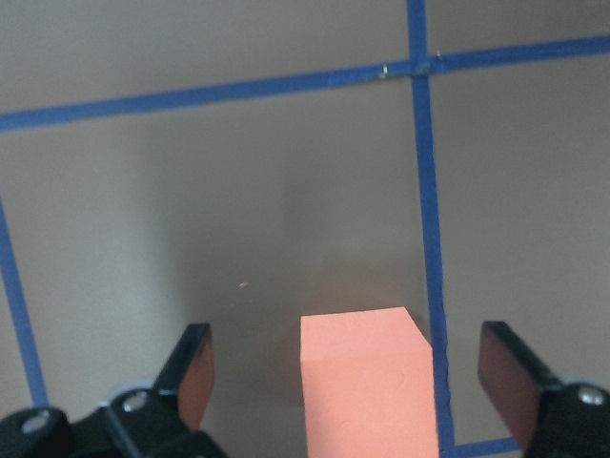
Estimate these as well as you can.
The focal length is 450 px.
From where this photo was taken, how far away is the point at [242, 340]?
10.2 inches

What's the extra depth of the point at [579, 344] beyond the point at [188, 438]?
7.3 inches

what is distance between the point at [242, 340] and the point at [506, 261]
6.3 inches

